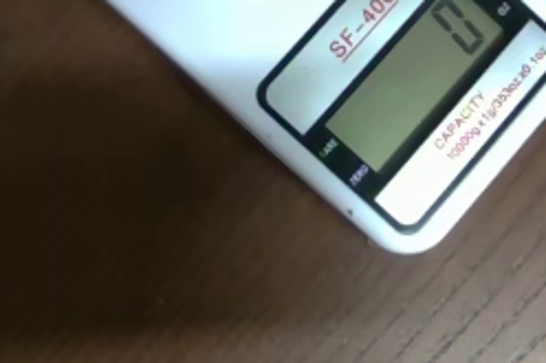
If this photo were mirrored left to right, would the display end up on the right half? Answer in JSON. Answer: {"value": "no"}
Is the display's pixel x-coordinate less than half the image width? Answer in JSON. Answer: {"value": "no"}
